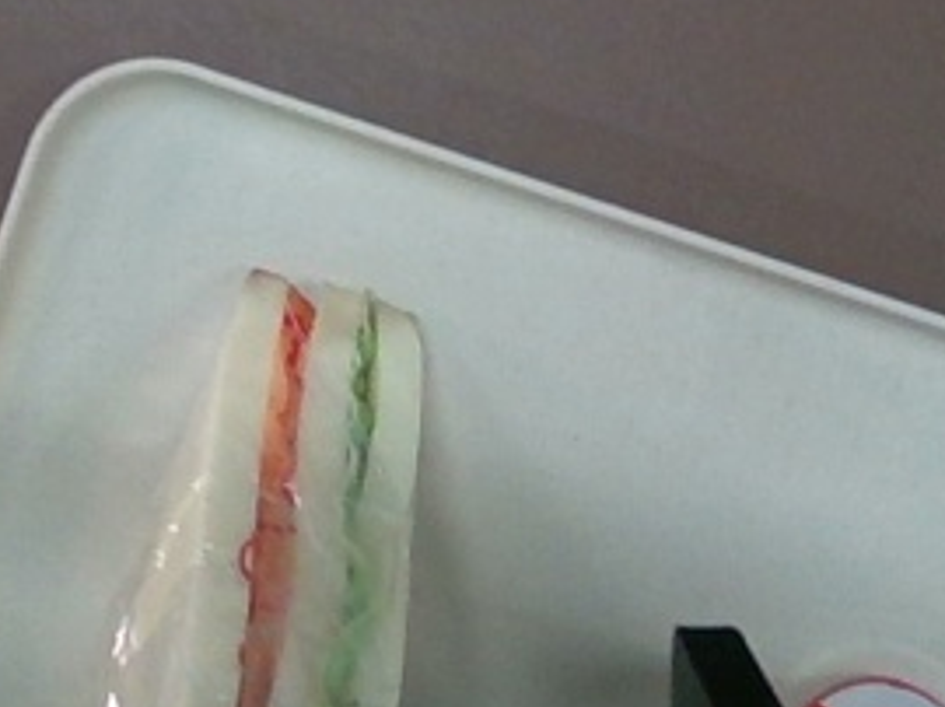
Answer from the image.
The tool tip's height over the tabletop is 0.191 meters.
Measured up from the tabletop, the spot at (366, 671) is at 0.070 meters.
